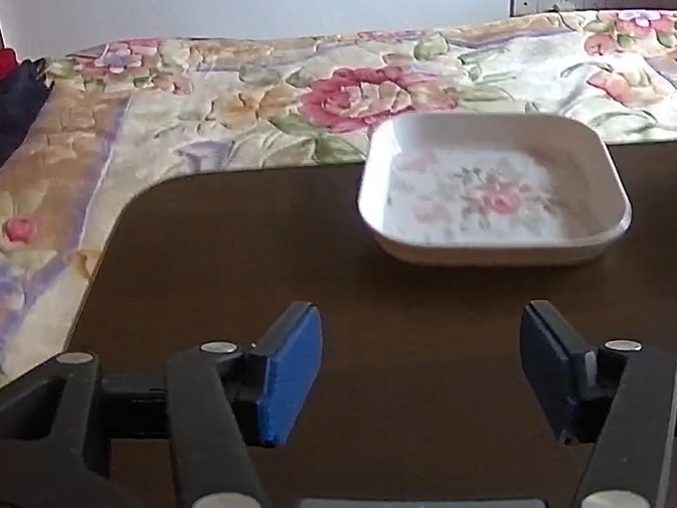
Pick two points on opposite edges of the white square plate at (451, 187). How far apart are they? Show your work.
Real span ≈ 14.9 cm
Edge pixels: (361, 189), (623, 189)
Span in the image = 623 - 361 = 262 px
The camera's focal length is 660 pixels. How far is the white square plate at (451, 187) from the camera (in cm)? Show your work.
Depth = focal length * real span / span in the image = 660 * 14.9 / 262 = 37.5 cm
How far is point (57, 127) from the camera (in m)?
0.931
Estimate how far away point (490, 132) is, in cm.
43.8
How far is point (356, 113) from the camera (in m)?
1.079
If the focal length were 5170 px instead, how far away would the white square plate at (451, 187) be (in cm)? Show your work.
Depth = focal length * real span / span in the image = 5170 * 14.9 / 262 = 294.0 cm
